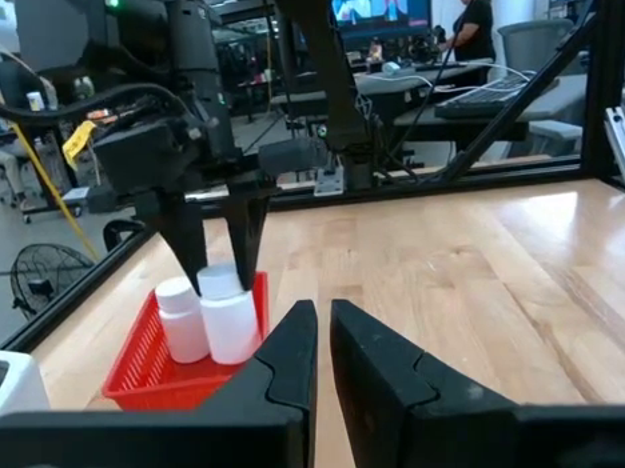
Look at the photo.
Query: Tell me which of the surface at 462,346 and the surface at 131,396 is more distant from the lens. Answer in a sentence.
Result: Comparing the surface at 131,396 and the surface at 462,346, the more distant object is the surface at 462,346.
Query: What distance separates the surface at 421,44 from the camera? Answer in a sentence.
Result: The range from the camera to the surface at 421,44 is 152.6 cm.
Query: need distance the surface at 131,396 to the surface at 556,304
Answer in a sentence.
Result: The segment joining the surface at 131,396 and the surface at 556,304 has a length of 36.1 cm.
